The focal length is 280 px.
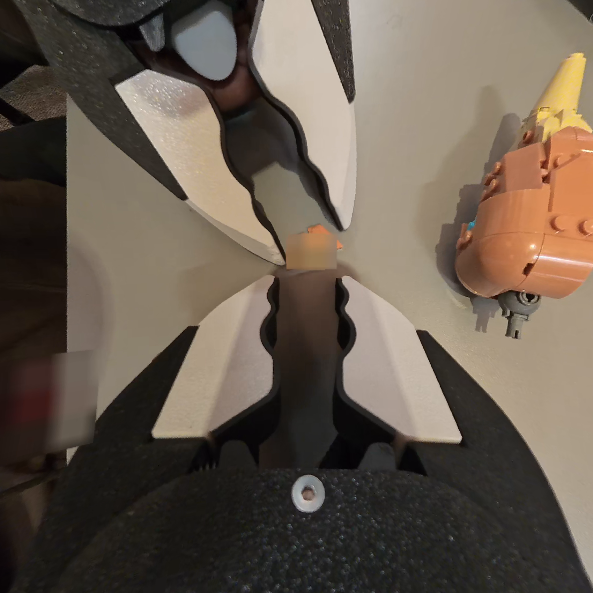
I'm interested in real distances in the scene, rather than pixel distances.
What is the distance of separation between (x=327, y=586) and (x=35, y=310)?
0.831ft

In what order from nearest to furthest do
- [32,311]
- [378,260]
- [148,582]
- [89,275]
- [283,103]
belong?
[148,582], [283,103], [378,260], [89,275], [32,311]

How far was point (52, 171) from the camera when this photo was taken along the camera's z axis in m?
0.331

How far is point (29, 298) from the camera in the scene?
8.18 inches

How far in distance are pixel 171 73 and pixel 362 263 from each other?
0.358 ft

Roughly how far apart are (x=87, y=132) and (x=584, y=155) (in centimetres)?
27.4

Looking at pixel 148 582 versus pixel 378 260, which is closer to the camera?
pixel 148 582

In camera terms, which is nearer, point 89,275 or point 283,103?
point 283,103

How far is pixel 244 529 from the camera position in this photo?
0.046m

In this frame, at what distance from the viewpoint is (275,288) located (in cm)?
12.0

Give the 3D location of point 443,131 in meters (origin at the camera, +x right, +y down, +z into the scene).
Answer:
(0.082, -0.091, 0.151)

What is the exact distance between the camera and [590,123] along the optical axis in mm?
136

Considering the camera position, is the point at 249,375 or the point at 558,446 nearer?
the point at 249,375

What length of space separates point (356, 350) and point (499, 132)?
0.494 feet

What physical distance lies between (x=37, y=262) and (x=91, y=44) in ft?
0.616

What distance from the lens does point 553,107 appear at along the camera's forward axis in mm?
110

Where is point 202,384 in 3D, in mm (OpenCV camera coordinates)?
(-24, 23, 75)

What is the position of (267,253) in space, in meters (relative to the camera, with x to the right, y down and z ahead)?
(-0.014, -0.022, 0.143)

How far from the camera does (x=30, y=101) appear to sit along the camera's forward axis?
1171 mm

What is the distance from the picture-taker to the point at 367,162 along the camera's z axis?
157mm

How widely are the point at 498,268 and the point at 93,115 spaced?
15.1 cm

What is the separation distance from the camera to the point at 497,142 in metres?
0.144

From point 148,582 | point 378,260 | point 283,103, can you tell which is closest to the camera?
point 148,582
